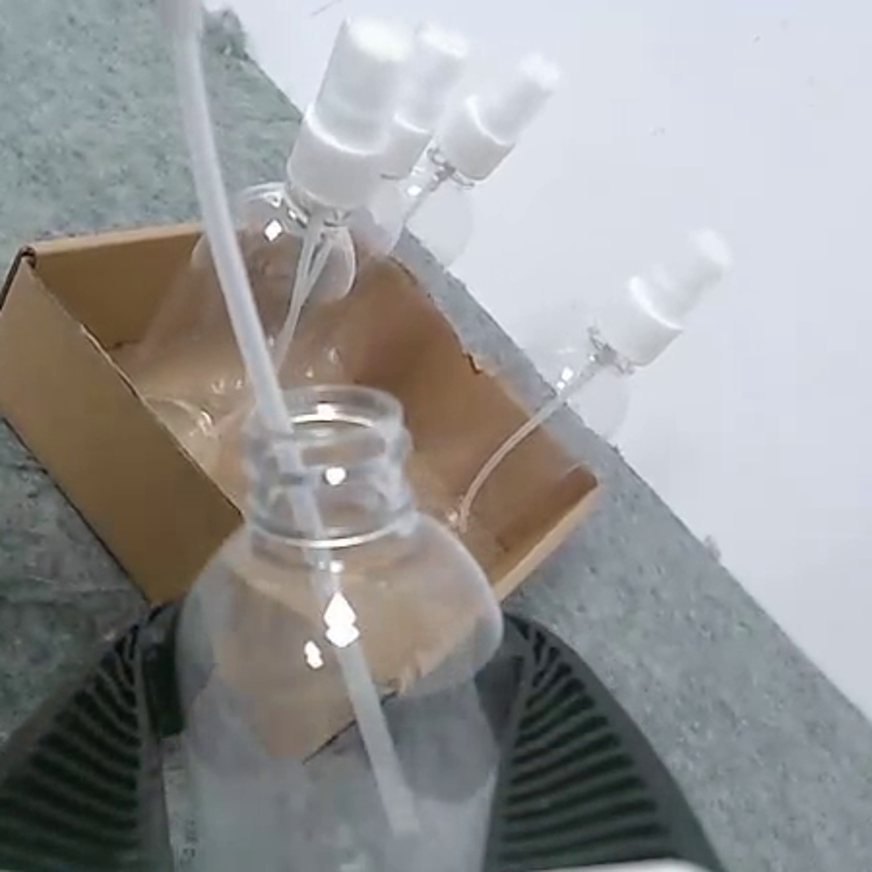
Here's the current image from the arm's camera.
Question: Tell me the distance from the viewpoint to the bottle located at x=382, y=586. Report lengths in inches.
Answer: about 4.5 inches

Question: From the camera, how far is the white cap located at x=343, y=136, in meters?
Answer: about 0.204 meters

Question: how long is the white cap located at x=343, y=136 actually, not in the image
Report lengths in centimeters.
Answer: about 4.2 centimeters

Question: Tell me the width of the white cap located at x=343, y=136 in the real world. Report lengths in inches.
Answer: about 0.7 inches

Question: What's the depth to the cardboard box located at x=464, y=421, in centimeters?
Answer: about 34.5 centimeters

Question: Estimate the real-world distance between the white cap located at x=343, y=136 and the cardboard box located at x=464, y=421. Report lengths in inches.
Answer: about 6.3 inches

